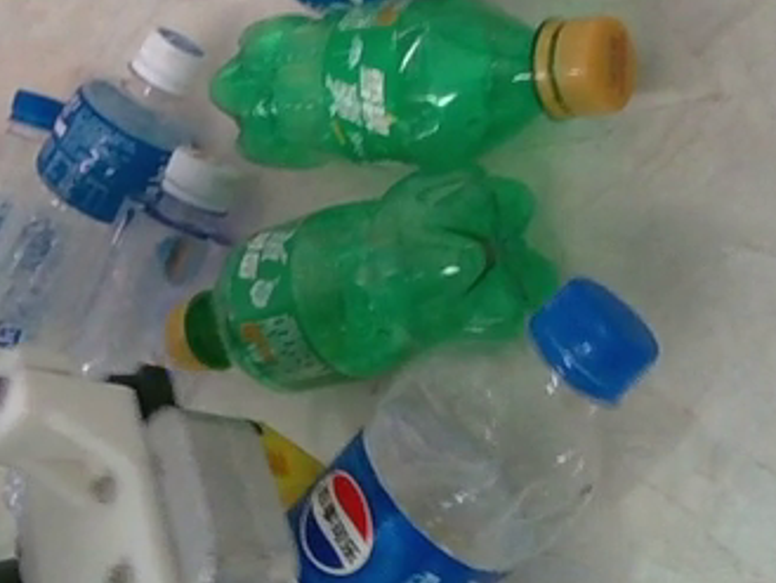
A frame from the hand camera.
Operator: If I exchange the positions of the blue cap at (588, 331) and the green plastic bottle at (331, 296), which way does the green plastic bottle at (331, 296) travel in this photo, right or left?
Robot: Right.
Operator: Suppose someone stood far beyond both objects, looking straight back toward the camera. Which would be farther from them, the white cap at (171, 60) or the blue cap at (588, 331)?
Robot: The blue cap.
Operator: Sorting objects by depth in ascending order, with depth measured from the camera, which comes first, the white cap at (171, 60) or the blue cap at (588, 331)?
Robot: The blue cap.
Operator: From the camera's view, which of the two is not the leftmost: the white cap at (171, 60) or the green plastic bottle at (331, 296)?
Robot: The green plastic bottle.
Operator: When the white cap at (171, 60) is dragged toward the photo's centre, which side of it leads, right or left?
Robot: Right.
